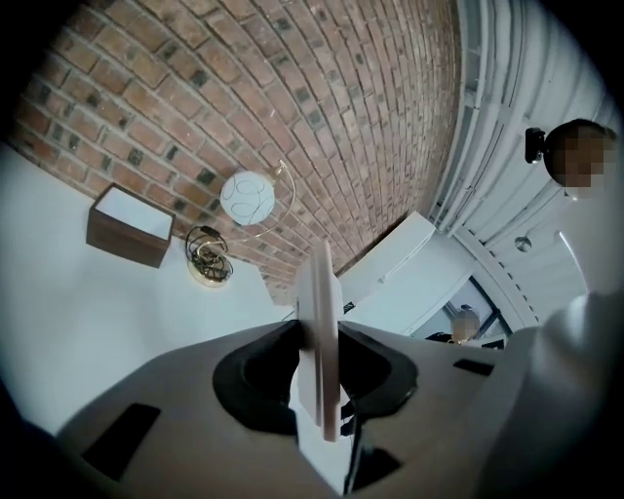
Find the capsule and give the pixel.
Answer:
not in view
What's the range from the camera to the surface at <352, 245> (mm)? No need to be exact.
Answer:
1167 mm
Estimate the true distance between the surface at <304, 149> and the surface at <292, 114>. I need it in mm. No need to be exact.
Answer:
120 mm
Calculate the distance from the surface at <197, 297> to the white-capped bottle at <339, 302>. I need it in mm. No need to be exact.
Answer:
white-capped bottle not found
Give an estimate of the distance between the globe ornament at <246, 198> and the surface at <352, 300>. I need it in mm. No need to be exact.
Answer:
1223 mm
